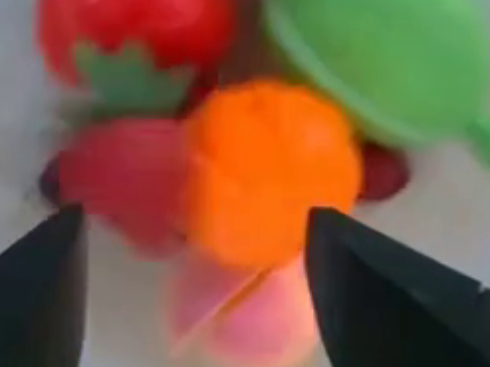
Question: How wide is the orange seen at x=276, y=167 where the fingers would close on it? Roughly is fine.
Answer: Approx. 4 cm

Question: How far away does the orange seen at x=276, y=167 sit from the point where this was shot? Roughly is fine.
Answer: Approx. 16 cm

